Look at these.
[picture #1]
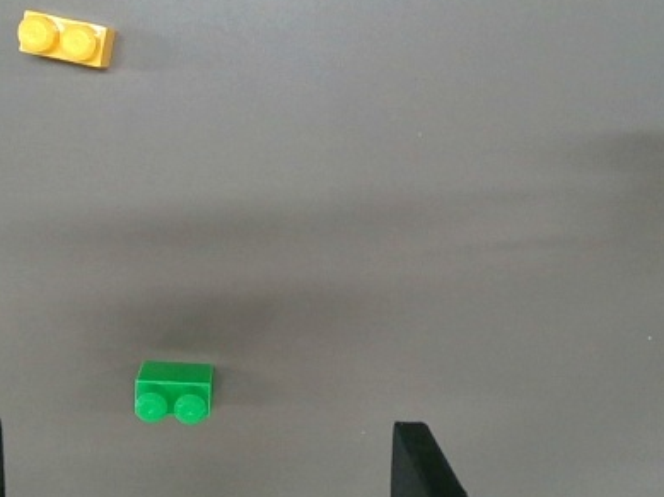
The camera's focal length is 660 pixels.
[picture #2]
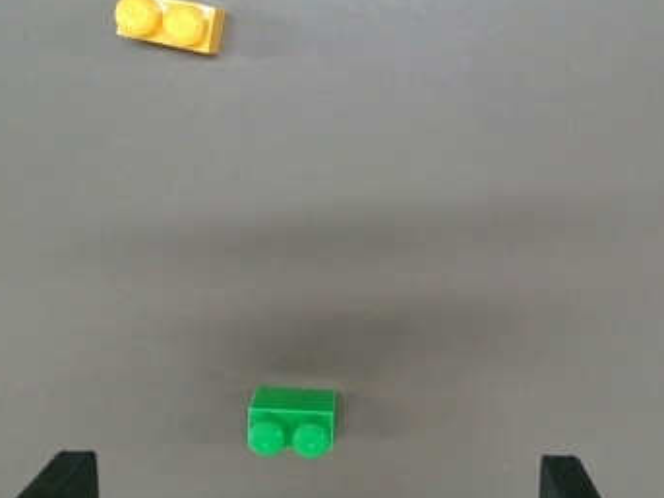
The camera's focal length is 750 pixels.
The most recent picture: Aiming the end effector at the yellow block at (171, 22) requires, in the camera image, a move up.
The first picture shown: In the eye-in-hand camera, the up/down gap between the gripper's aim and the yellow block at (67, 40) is 0.141 m up.
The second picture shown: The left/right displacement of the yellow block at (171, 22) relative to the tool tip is 0.119 m to the left.
